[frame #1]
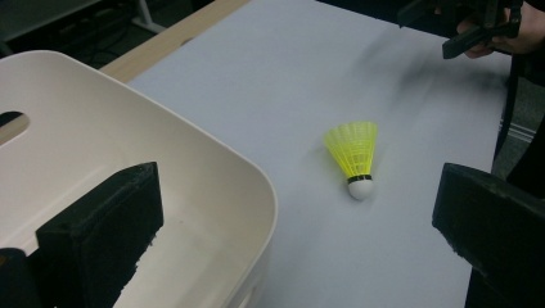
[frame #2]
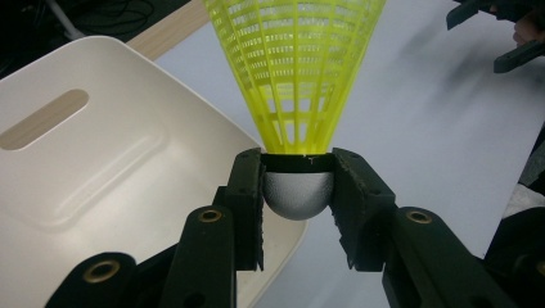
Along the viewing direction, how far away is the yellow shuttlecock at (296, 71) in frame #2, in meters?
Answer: 0.074
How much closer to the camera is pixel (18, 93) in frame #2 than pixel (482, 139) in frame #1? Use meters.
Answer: 0.138
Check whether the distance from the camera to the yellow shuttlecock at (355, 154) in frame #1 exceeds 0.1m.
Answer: yes
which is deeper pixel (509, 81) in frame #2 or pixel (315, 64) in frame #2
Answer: pixel (509, 81) in frame #2
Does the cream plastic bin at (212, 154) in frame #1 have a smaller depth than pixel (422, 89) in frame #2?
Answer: yes
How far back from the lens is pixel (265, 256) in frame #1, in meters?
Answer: 0.146
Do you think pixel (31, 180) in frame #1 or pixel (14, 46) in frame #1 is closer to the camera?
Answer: pixel (31, 180) in frame #1
